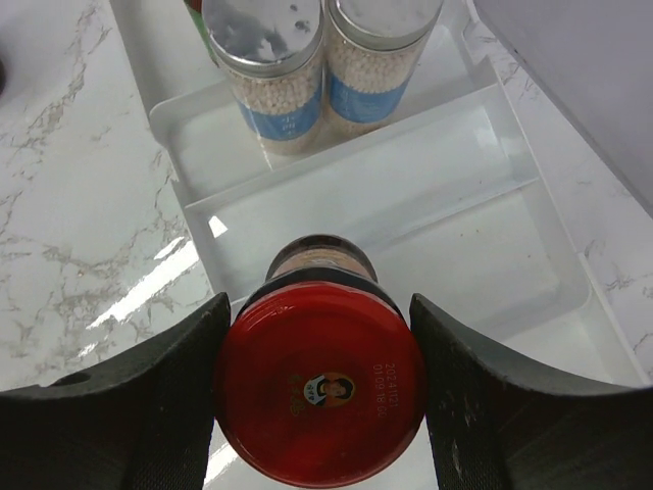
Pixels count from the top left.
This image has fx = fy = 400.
Depth of pixel x=107, y=239 from the viewer in cm? Just the number. 33.2
Given pixel x=202, y=312 and pixel x=405, y=472, return the one closer to the camera. pixel x=202, y=312
Quick one: depth of pixel x=470, y=275 in cm? Just the number. 33.1
